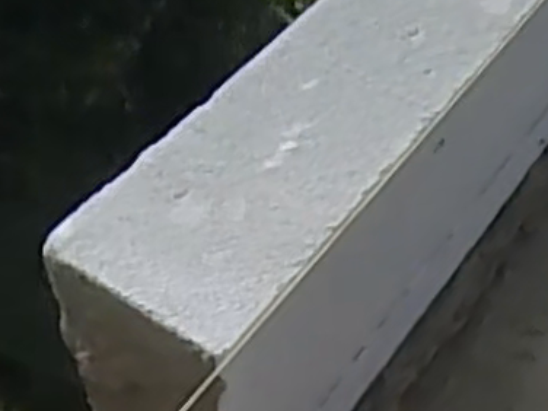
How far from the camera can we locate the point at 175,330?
16.18 inches

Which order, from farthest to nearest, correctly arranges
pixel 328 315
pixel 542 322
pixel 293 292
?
1. pixel 542 322
2. pixel 328 315
3. pixel 293 292

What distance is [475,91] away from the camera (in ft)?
1.68

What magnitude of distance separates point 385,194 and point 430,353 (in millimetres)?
213

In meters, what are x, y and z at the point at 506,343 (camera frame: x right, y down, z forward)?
(0.159, 0.094, 0.677)

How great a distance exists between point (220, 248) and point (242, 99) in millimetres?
94

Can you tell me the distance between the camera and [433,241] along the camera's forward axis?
578 millimetres

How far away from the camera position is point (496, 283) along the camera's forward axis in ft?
2.30

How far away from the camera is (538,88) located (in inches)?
24.42

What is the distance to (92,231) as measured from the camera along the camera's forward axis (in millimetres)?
444

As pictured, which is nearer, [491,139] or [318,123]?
[318,123]

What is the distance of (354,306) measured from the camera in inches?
19.90

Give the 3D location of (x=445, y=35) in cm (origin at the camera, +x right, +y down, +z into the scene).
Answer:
(9.1, -9.1, 52.4)

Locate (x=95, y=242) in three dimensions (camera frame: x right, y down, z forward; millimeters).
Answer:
(-75, 15, 439)

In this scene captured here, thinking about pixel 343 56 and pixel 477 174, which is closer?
pixel 343 56

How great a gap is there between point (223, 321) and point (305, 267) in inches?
1.67

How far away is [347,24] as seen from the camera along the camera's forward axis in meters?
0.53

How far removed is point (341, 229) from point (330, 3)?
15.8cm

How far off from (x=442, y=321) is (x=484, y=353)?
1.74 inches

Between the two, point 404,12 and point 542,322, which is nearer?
point 404,12

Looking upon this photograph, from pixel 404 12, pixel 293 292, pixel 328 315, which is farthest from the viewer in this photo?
pixel 404 12

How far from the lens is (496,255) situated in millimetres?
693

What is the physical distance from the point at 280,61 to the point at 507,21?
12.8cm
